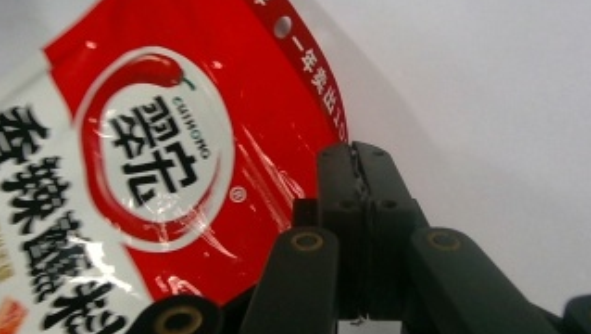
The camera sees the pouch at x=154, y=145 at a depth of 6.2 inches.
A straight line from point x=17, y=325 to the pouch at x=154, y=145 would be 3.1 inches long.
The camera is separated from point x=452, y=8 by 5.6 inches.
The camera's distance to point x=377, y=151 comes out to 4.2 inches.
The camera's distance to point x=464, y=240 comes out to 2.8 inches.
Taking point x=156, y=264 as the reference, point x=91, y=93 is farther away by 1.1 inches.
